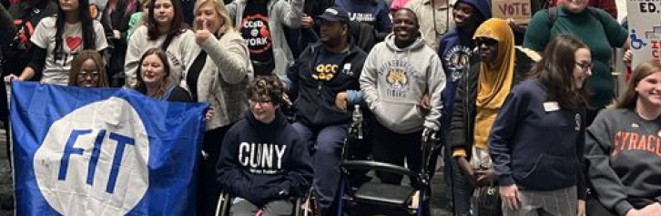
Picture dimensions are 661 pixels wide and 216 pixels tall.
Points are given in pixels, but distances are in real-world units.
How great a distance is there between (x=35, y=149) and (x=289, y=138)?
1938 millimetres

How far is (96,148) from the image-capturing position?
853 centimetres

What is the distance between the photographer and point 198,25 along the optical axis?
882 centimetres

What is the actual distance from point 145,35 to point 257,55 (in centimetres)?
126

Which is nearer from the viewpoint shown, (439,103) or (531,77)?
(531,77)

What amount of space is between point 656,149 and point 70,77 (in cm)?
395

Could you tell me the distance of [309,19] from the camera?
10.4 m

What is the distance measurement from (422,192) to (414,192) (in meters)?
0.21

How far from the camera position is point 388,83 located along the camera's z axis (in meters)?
8.79

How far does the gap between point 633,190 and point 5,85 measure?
4.80m

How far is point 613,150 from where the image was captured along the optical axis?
749 centimetres

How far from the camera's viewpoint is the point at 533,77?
7.31 meters

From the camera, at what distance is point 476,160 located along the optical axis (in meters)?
7.88

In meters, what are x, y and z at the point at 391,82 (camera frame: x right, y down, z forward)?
(0.41, -0.17, 8.78)

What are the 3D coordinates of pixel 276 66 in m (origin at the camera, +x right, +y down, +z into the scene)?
(-0.44, -0.34, 10.48)

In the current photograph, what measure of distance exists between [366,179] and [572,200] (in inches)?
73.5

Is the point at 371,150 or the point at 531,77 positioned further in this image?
the point at 371,150

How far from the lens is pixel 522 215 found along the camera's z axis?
7184 millimetres

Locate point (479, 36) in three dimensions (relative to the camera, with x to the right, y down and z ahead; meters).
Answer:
(0.89, -0.43, 7.74)

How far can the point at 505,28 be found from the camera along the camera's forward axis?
25.7 feet

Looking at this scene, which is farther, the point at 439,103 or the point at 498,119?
the point at 439,103
